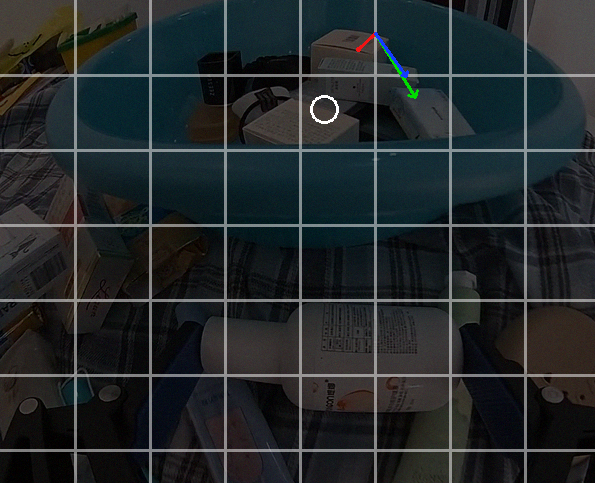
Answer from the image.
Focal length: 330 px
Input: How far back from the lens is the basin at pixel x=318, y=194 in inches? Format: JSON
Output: {"result_in": 3.0}
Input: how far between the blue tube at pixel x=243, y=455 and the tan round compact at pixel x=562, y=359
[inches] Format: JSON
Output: {"result_in": 5.7}
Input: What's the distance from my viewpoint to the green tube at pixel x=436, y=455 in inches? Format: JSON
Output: {"result_in": 3.9}
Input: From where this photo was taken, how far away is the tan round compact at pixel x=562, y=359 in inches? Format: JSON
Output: {"result_in": 4.1}
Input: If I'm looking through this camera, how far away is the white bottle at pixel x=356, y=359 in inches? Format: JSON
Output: {"result_in": 3.6}
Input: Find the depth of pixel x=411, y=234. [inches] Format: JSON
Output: {"result_in": 6.9}
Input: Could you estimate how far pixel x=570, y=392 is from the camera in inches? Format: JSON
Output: {"result_in": 3.7}
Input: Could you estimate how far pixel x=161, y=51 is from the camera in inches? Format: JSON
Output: {"result_in": 9.4}
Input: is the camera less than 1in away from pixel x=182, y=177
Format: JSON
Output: {"result": false}
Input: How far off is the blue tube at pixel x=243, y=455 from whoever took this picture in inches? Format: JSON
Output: {"result_in": 4.3}
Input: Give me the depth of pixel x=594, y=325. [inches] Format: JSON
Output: {"result_in": 4.2}
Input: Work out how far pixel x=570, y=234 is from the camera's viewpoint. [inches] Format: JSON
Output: {"result_in": 5.3}
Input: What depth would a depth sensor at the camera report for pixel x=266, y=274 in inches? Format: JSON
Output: {"result_in": 6.7}
